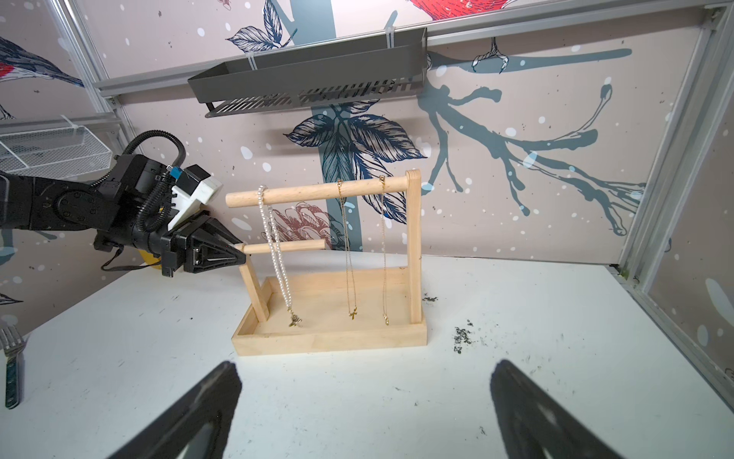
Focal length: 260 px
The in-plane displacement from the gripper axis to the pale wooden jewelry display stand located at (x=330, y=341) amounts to 5.6 centimeters left and 23.8 centimeters down.
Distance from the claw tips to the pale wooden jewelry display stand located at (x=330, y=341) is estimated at 32.9 centimeters.
